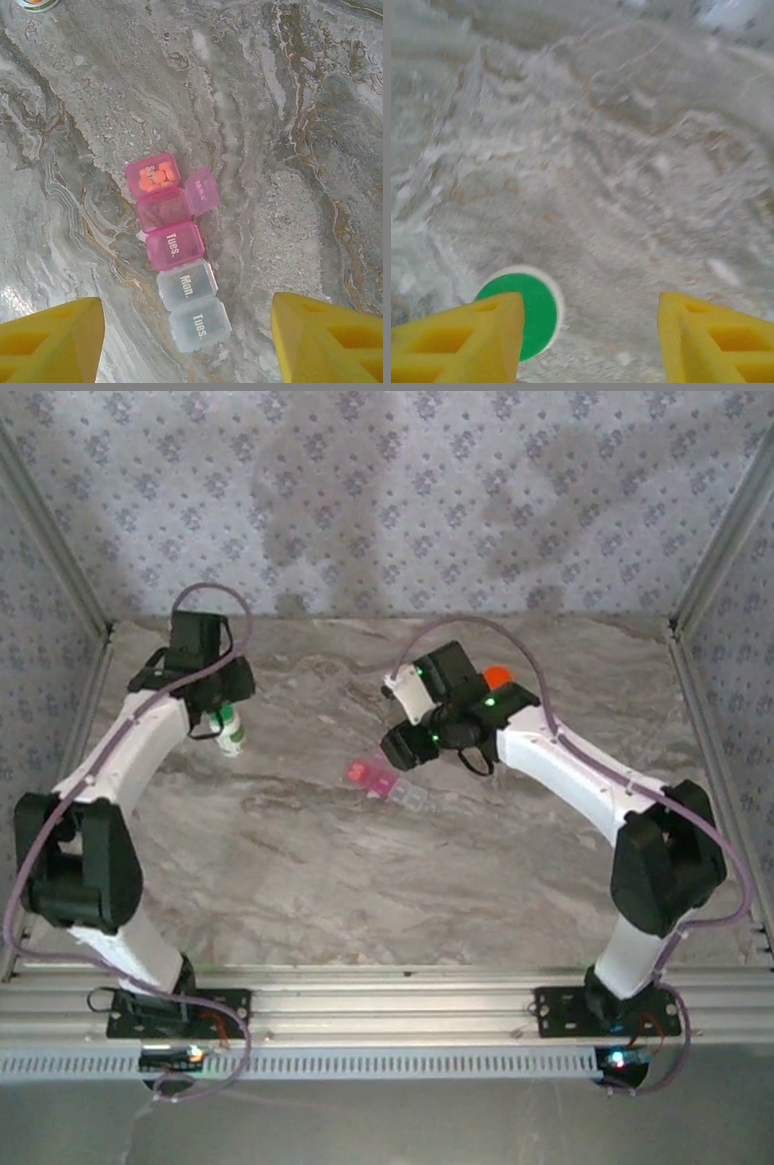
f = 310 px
Straight-line range from the fingertips to the strip pill box at column 175, row 251: 135 mm.
